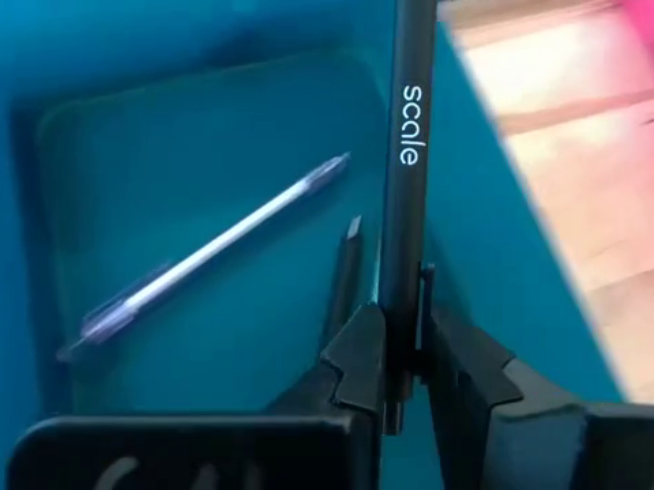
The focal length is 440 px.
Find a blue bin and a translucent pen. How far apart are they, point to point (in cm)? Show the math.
Blue bin: at (135, 113), depth ≈ 21.6 cm
Translucent pen: at (105, 324), depth ≈ 17.9 cm
Gap across the image ≈ 9.8 cm
Depth gap = 21.6 - 17.9 = 3.7 cm
Distance = √(gap across the image² + depth gap²) = √(9.8² + 3.7²) = 10.5 cm
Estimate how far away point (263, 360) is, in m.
0.18
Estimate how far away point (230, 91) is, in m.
0.23
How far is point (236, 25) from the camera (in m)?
0.21
